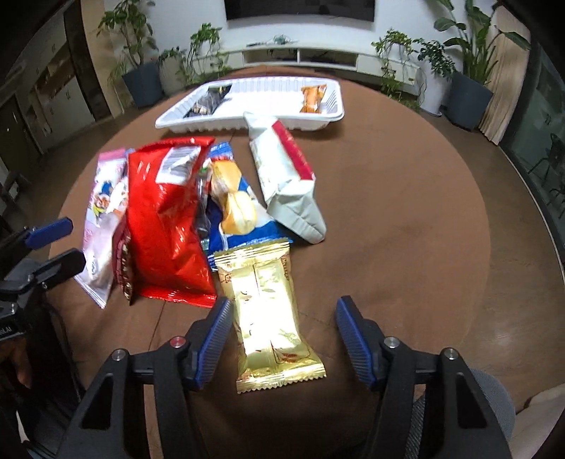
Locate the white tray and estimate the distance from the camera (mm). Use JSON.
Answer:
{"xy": [332, 117], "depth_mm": 218}

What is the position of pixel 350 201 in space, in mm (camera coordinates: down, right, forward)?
(-39, 59, 180)

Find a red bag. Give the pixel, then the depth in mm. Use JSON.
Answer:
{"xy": [166, 219], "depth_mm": 116}

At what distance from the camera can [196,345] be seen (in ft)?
0.24

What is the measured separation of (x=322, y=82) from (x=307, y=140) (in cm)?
19.8

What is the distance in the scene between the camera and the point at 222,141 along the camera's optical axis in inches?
9.57

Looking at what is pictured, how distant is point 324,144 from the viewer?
0.23 m

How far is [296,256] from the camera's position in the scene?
0.15 metres

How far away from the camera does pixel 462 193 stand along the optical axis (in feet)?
0.62

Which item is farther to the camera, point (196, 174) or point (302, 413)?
point (196, 174)

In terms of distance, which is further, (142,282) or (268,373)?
(142,282)

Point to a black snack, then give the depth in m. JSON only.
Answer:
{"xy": [208, 101], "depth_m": 0.285}

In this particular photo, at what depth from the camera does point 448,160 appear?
0.736 feet

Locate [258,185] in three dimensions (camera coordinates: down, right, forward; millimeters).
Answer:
(-56, -23, 194)

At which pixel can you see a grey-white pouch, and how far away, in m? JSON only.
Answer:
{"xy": [286, 177], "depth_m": 0.170}

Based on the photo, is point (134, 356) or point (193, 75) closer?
point (134, 356)

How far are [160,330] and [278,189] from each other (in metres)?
0.14

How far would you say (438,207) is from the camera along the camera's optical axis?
0.581ft

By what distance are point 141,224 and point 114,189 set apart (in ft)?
0.26

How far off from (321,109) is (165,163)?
0.24 metres

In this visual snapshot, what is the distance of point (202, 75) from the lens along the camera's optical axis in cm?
145.5

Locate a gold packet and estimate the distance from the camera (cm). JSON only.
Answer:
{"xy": [272, 318], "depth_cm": 11.8}
